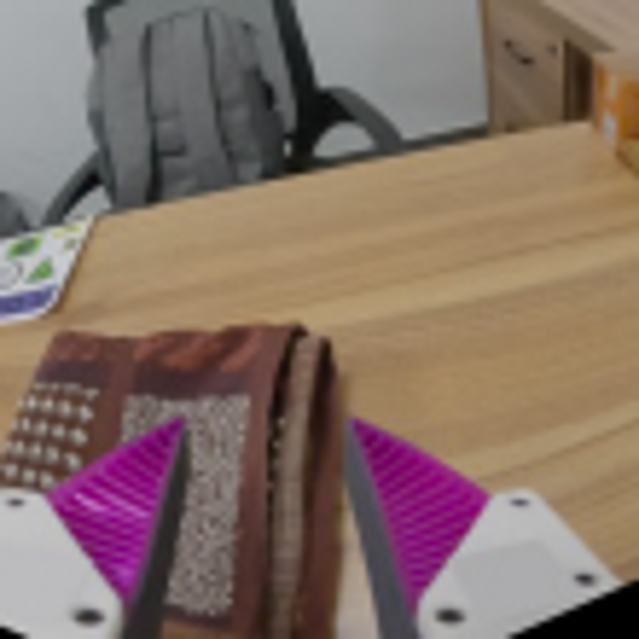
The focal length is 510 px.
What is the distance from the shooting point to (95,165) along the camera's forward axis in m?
0.842

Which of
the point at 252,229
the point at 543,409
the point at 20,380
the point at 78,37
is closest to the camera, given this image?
the point at 543,409

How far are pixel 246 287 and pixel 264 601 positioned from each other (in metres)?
0.232

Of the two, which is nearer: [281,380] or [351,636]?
[351,636]

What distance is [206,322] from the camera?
35.4cm

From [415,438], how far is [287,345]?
86 millimetres

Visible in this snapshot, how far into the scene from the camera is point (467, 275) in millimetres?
338

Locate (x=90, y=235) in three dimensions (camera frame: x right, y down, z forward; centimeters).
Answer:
(-22.4, -7.8, 45.8)

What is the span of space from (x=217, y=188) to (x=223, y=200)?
0.373 metres

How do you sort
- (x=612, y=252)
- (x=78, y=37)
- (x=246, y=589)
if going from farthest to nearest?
(x=78, y=37) → (x=612, y=252) → (x=246, y=589)

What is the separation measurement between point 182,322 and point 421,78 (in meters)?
1.431

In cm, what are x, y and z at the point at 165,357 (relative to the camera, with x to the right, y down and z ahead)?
(-8.4, 2.3, 27.2)

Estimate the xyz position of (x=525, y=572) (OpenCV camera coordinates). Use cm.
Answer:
(4.0, 5.0, 8.2)

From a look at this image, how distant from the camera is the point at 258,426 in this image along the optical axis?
0.785ft

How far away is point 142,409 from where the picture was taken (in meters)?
0.261

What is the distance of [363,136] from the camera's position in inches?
62.07

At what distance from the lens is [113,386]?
269 mm

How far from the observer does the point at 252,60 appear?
0.793 metres

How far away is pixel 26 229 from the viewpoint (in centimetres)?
160.7

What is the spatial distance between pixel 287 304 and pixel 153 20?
0.696 m

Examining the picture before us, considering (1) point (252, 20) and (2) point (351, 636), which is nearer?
(2) point (351, 636)

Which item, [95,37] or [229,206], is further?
[95,37]

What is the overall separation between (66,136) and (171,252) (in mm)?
1381
